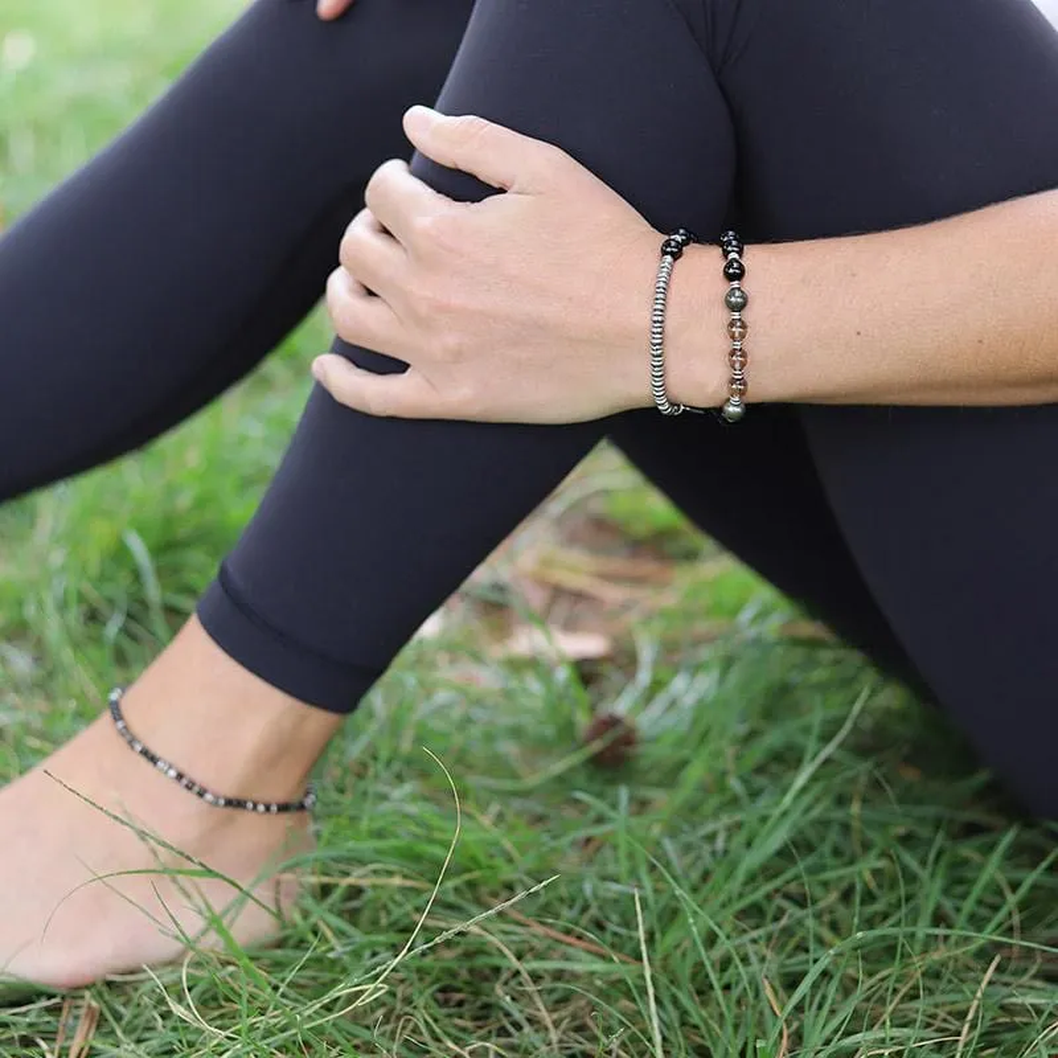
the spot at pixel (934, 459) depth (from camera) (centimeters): 84
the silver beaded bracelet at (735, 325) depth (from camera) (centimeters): 79
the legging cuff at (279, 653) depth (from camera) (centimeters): 85
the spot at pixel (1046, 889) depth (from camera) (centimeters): 97
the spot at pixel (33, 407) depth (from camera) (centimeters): 94
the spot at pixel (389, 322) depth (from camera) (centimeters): 82
